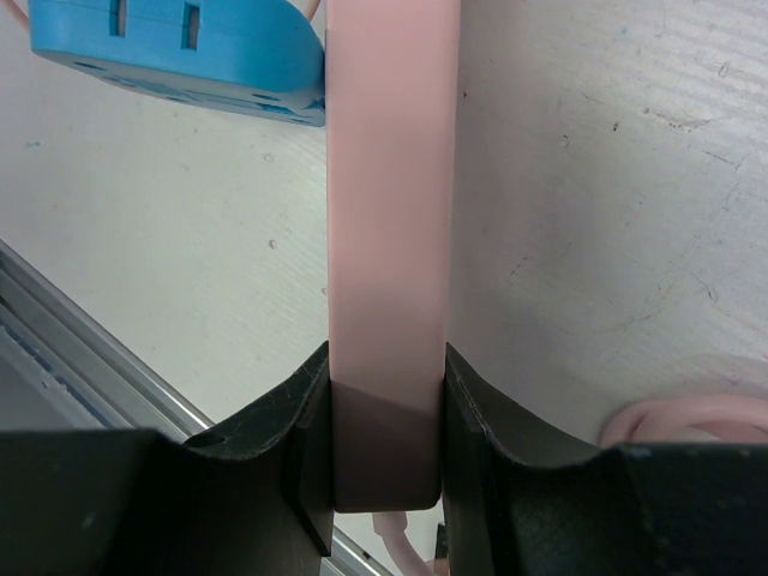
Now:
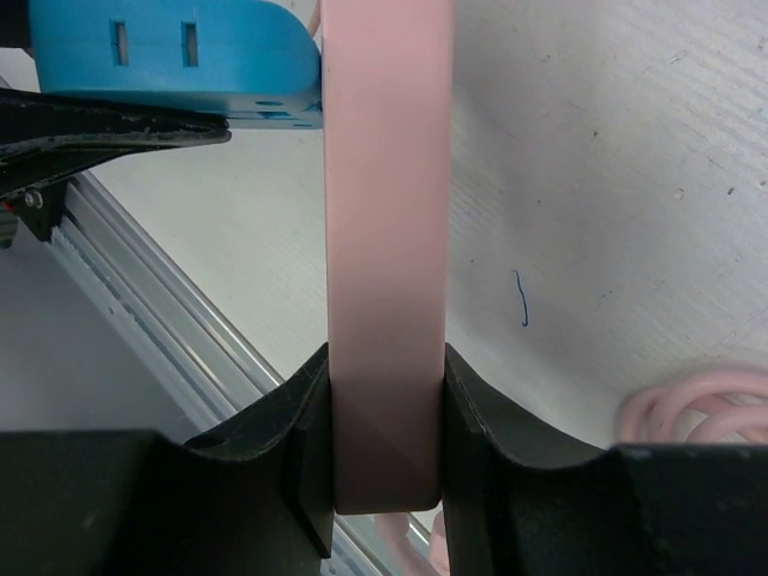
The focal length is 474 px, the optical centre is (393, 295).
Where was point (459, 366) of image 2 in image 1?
on the gripper
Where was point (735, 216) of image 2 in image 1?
[625, 157]
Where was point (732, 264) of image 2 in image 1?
[636, 211]
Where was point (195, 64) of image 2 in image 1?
moved
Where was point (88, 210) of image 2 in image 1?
[8, 282]
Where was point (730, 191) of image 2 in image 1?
[614, 130]
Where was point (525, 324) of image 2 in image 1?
hidden
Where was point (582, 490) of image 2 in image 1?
on the gripper
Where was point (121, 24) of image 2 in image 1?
moved
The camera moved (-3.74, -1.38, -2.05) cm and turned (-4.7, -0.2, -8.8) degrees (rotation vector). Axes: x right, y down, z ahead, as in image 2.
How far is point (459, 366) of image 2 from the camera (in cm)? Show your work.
Match in image 1: it moves with the camera, so can't triangulate
Depth ~ 11.8 cm
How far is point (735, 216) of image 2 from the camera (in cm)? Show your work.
Match in image 1: (625, 157)
Lens distortion: small
With the camera's turn undone = (625, 157) rotated by (4.7, 0.2, 8.8) degrees = (655, 152)
Shift in x = 655 - 735 = -80 px
Pixels from centre = 655 - 393 = 262 px
Depth = (focal length * move right - pixels from centre * move ahead) / shift = (474 * (-3.74) - 262 * (-2.05)) / (-80) = (-1772.76 - (-537.1)) / (-80) = -1235.66 / (-80) = 15.4 cm
